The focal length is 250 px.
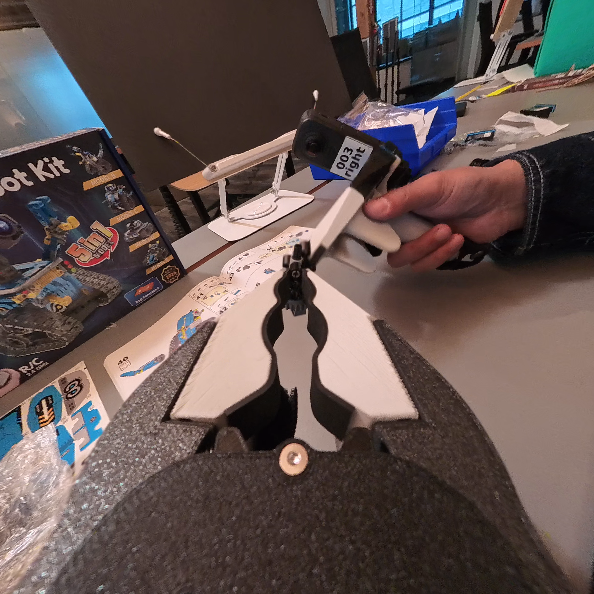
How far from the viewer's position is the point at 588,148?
207mm

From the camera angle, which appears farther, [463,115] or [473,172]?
[463,115]

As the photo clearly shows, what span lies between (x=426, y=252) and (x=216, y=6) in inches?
20.23

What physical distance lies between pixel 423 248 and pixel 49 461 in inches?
13.88

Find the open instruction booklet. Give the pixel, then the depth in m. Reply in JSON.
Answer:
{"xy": [224, 287], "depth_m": 0.363}

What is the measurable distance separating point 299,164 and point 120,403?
3435mm

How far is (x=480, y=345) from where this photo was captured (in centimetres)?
21.6

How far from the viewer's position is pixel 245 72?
1.388 ft

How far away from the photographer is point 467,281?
273 mm

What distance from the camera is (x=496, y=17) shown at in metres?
1.001

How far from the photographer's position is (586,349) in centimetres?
19.2

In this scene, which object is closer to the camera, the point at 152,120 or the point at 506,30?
the point at 152,120

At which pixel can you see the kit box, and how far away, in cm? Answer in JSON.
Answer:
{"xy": [71, 242], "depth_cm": 31.2}

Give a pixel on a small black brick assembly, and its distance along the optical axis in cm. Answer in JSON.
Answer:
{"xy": [294, 278], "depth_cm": 14.3}

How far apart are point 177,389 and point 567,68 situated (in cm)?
155.8

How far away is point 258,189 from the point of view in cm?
286.2

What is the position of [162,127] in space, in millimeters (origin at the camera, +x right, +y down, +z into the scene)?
(-203, -256, 380)

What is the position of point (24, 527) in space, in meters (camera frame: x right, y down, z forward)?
(-0.176, 0.149, 0.165)

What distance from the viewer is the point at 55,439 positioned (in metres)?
0.211

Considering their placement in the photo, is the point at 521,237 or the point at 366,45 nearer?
the point at 521,237
